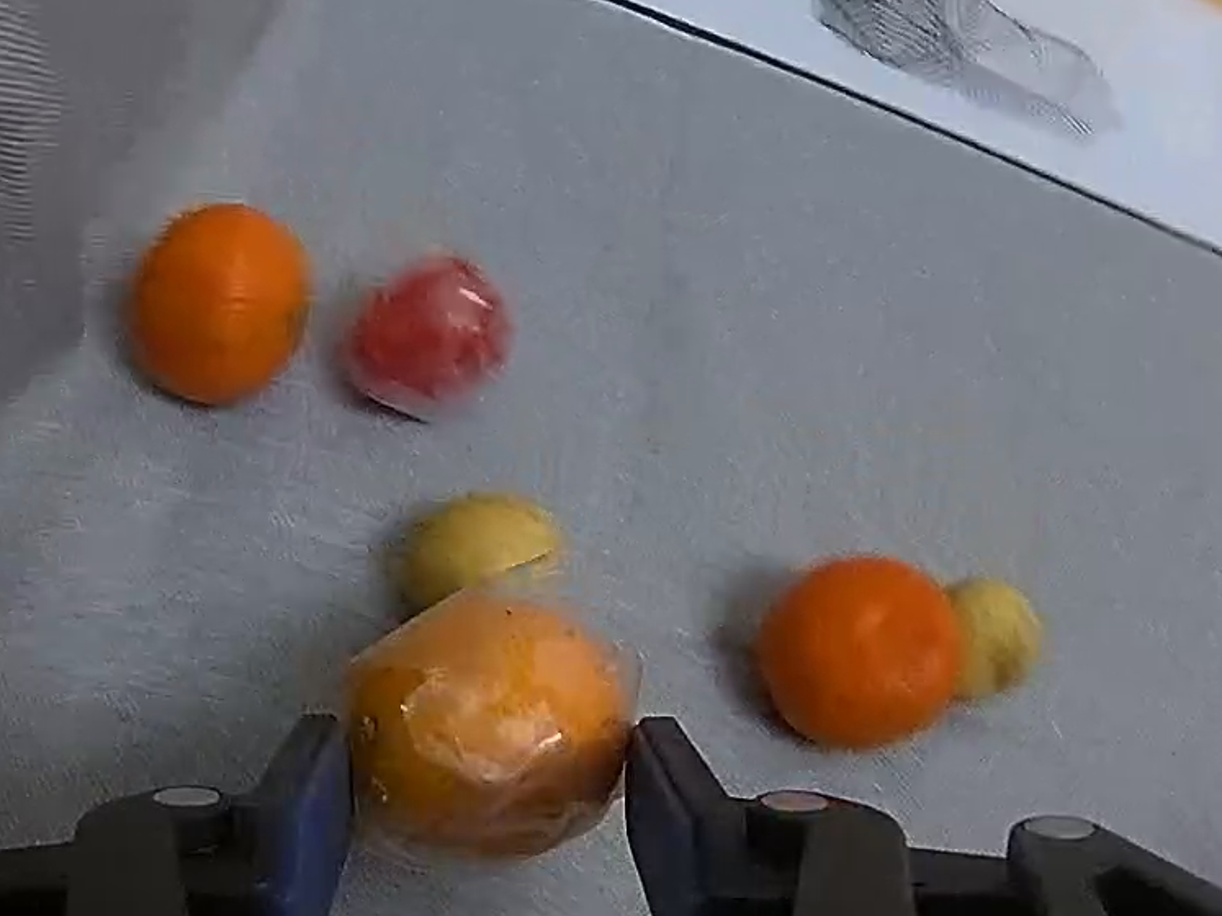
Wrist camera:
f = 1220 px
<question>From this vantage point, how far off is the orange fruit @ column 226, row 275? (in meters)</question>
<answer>0.216 m</answer>
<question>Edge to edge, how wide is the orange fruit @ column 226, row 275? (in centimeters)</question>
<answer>3.3 cm</answer>
